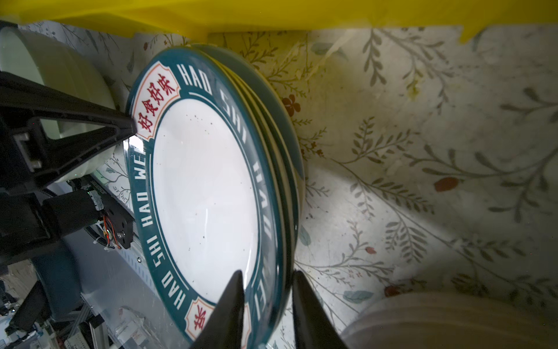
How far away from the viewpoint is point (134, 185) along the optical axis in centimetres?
20.1

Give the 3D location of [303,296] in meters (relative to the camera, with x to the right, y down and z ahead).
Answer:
(0.013, 0.045, 0.075)

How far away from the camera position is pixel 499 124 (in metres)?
0.092

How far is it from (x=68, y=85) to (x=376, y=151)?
0.918ft

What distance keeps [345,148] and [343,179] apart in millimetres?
20

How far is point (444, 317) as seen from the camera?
0.084 metres

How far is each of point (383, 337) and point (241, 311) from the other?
6.9cm

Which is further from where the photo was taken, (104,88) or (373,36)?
(104,88)

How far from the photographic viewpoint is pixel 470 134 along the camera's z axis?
9.8 centimetres

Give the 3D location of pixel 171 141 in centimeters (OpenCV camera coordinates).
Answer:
(-8.0, -2.2, 16.1)

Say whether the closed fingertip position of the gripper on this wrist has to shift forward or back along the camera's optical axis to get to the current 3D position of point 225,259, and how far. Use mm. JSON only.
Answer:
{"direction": "forward", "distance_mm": 59}

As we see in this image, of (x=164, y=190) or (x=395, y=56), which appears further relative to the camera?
(x=164, y=190)

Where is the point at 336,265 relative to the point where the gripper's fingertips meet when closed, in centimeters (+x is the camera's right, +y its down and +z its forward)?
(5.4, 2.0, 5.9)

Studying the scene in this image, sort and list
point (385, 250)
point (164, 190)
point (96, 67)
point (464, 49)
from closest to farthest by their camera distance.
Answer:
point (464, 49) → point (385, 250) → point (164, 190) → point (96, 67)

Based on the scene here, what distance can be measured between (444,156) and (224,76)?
0.402 feet

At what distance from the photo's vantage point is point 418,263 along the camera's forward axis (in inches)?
4.88

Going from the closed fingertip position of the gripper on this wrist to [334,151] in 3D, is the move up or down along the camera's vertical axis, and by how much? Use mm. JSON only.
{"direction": "up", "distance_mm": 62}

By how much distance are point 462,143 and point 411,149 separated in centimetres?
2.1

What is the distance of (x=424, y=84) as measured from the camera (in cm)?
10.2

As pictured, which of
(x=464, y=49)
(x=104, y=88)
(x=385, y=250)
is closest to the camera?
(x=464, y=49)

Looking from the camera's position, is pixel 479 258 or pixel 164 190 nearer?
pixel 479 258

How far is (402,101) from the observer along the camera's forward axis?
10.8 centimetres

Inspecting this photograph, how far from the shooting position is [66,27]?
0.270 metres

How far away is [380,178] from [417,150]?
2.4 cm

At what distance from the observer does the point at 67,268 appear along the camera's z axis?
1.839 feet

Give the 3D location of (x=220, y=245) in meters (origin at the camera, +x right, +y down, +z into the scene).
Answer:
(-0.038, 0.056, 0.155)

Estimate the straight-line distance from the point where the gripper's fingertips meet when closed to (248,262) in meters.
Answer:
0.044
